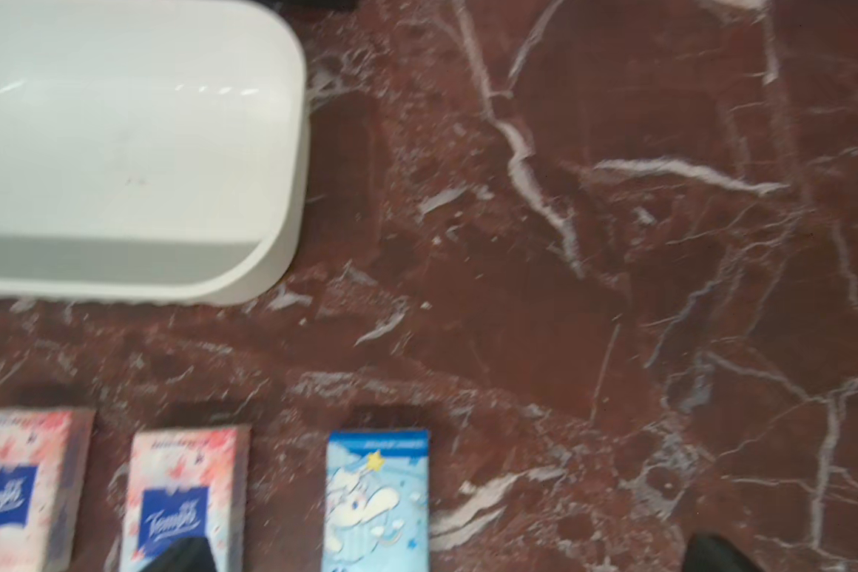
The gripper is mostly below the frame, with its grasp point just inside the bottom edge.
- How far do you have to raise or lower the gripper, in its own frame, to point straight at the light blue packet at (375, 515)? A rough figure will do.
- 0.12 m down.
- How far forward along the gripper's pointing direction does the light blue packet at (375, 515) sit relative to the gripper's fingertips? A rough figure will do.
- 0.11 m.
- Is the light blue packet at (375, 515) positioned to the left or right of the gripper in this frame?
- Left.
